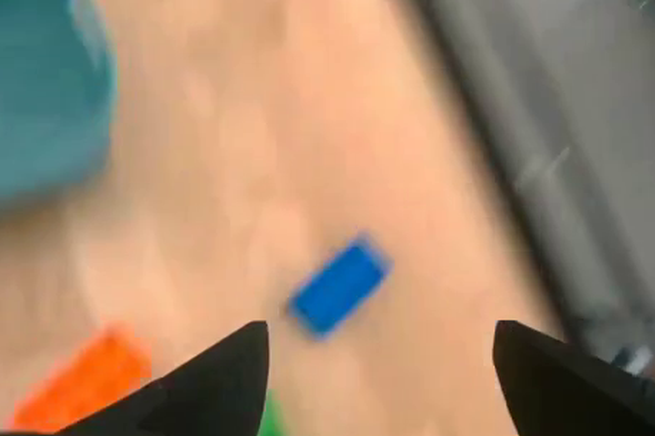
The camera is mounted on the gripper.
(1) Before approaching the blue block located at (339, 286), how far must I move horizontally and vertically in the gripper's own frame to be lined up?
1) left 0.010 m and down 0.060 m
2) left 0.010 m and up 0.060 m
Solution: 1
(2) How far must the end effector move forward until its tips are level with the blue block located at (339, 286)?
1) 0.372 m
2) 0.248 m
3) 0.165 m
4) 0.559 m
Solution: 3
